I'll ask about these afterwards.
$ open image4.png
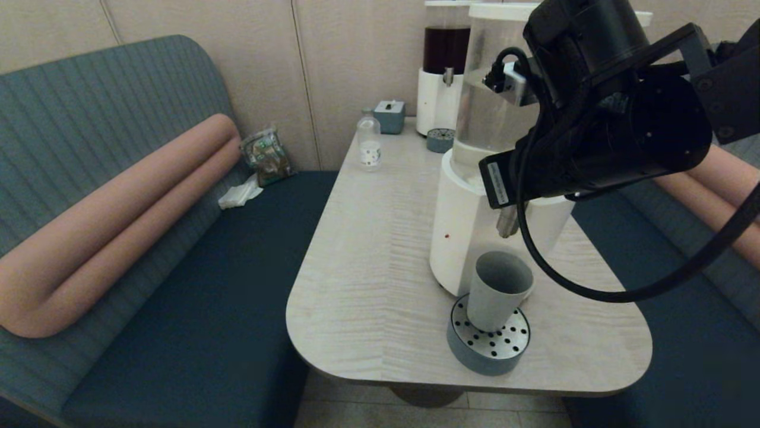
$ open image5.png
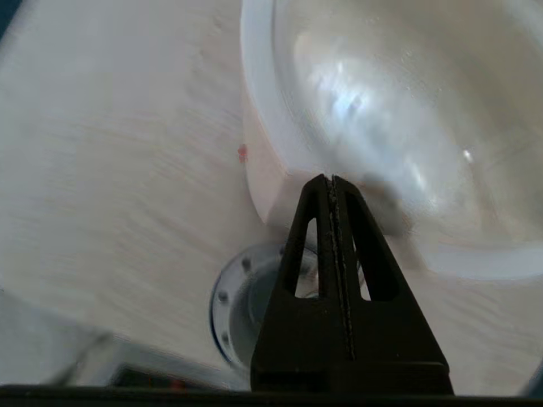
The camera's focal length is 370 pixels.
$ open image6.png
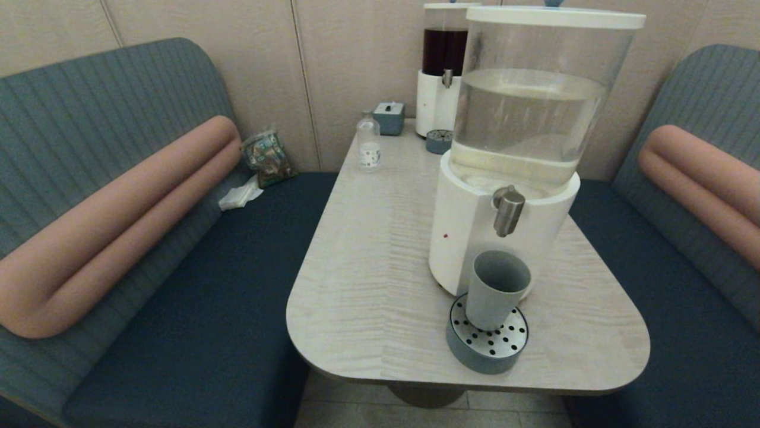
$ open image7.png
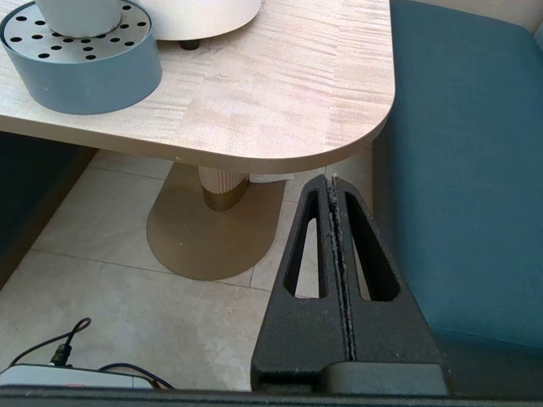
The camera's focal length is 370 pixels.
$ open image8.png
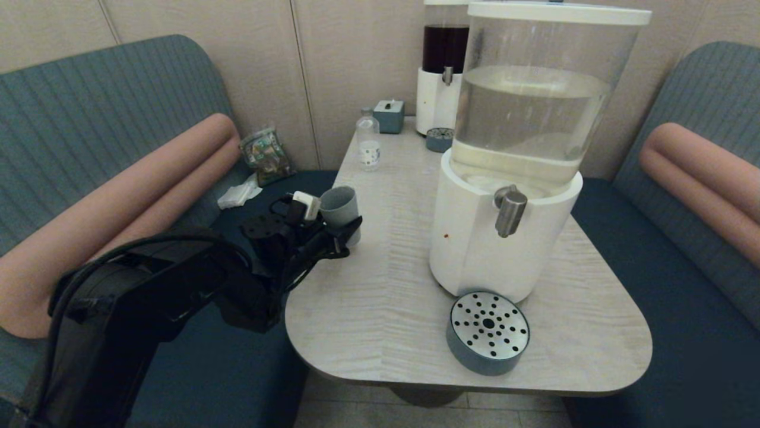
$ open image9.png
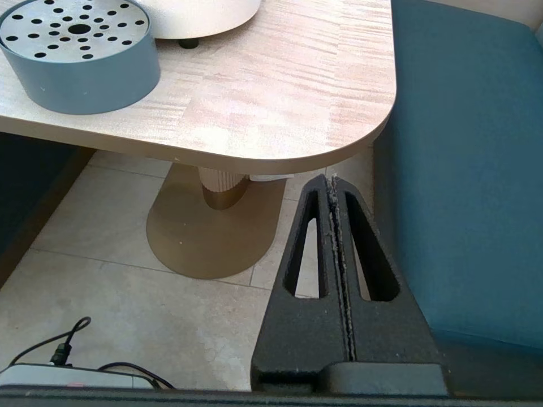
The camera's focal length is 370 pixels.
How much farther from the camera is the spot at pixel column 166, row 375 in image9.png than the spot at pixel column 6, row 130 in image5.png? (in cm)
49.1 cm

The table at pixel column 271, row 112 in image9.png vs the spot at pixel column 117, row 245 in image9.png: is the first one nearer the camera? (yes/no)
yes

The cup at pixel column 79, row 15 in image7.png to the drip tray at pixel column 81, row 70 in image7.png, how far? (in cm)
4.8 cm

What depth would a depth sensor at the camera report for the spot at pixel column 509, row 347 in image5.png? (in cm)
36.5 cm

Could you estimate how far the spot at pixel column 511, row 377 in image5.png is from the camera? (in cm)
36.1 cm

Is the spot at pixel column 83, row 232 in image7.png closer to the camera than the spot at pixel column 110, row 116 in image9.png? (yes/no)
no

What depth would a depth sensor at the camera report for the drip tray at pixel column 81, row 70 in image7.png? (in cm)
29.9 cm

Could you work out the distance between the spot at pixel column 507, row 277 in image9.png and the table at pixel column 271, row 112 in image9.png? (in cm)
49.4 cm

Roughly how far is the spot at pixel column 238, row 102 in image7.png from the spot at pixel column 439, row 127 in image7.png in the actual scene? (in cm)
59.9 cm

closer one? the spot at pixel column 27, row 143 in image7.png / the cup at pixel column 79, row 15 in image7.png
the cup at pixel column 79, row 15 in image7.png

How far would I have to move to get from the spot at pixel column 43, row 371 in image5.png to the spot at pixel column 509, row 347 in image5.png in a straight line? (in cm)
116.7 cm

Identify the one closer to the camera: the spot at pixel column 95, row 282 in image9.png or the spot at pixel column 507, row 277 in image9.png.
the spot at pixel column 507, row 277 in image9.png

